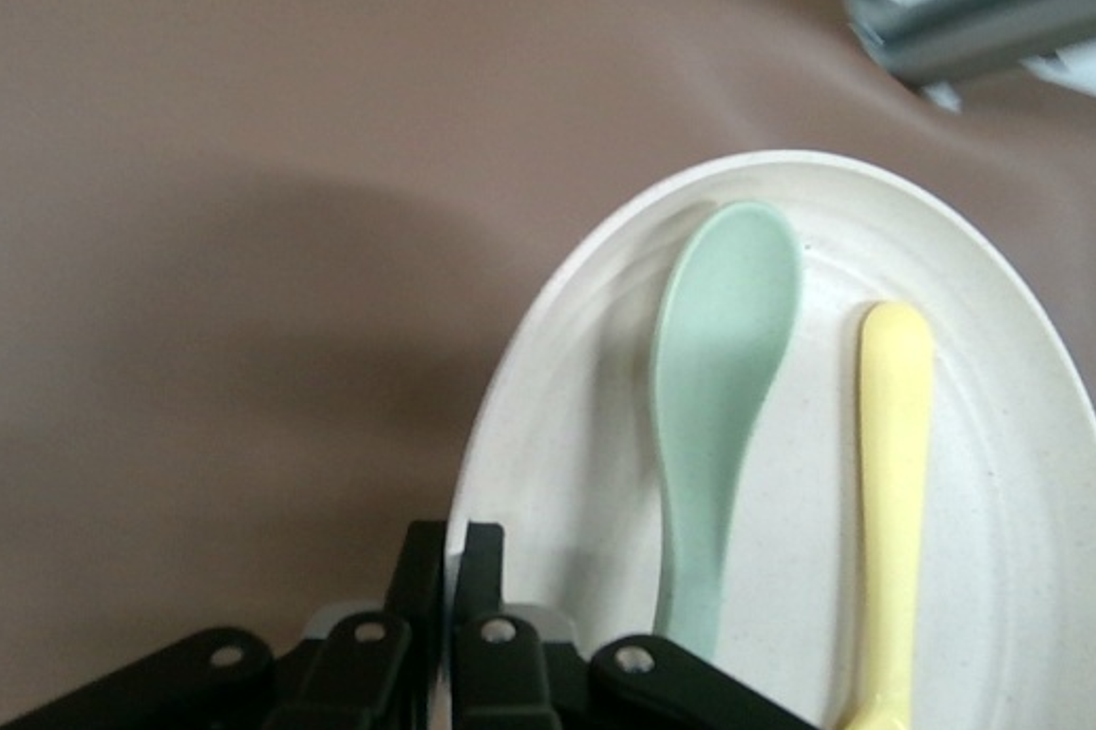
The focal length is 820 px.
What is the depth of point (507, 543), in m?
0.165
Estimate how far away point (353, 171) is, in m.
0.308
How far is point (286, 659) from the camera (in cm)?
12.0
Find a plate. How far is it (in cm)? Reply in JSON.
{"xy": [1027, 591], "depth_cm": 21.1}
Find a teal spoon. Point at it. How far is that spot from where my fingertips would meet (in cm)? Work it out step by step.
Where the fingertips would meet: pixel (453, 603), depth ≈ 16.4 cm
Teal spoon: pixel (731, 300), depth ≈ 17.9 cm
Ahead = object depth - fingertip depth = 17.9 - 16.4 = 1.5 cm
Right of the fingertips ≈ 6.0 cm
Down from the fingertips ≈ -6.1 cm
Straight-line distance = sqrt(ahead^2 + right^2 + down^2) = sqrt(1.5^2 + 6.0^2 + (-6.1)^2) = 8.7 cm
